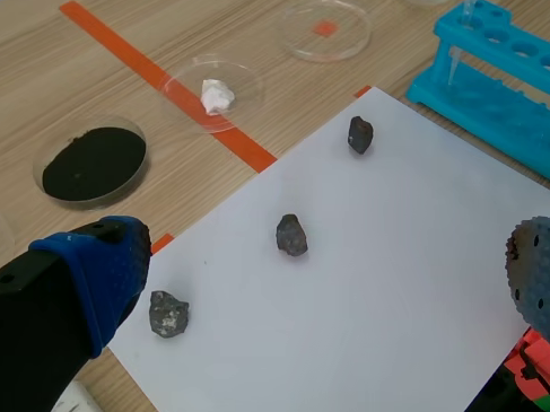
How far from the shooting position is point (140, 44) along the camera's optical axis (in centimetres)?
45.4

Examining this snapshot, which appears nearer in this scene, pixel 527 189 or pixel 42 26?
pixel 527 189

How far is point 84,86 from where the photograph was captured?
422 millimetres

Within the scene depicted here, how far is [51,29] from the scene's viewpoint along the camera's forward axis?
476 millimetres

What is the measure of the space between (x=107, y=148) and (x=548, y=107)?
14.00 inches

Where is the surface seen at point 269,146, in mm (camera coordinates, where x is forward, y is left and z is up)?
(366, 4, 48)

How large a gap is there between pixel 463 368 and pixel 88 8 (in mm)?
501

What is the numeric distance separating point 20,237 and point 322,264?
8.67 inches

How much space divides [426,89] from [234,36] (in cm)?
19.8

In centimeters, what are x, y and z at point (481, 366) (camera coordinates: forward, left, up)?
(25.4, -12.3, -9.6)

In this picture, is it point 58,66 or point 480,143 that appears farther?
point 58,66

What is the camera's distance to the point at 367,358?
0.26 m

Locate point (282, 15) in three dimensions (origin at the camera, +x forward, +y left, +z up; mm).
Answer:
(469, -8, 195)

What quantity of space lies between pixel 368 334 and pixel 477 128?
192 mm

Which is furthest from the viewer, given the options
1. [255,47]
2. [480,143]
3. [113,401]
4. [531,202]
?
[255,47]

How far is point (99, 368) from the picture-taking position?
0.27 meters

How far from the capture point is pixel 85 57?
0.45 metres

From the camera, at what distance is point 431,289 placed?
284 mm

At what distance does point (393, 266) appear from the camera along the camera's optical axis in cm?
29.5

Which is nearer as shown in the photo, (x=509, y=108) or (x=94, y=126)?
(x=509, y=108)

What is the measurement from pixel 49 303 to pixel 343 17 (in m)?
0.45

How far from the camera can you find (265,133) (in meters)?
0.37

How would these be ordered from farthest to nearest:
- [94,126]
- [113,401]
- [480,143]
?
[94,126] → [480,143] → [113,401]
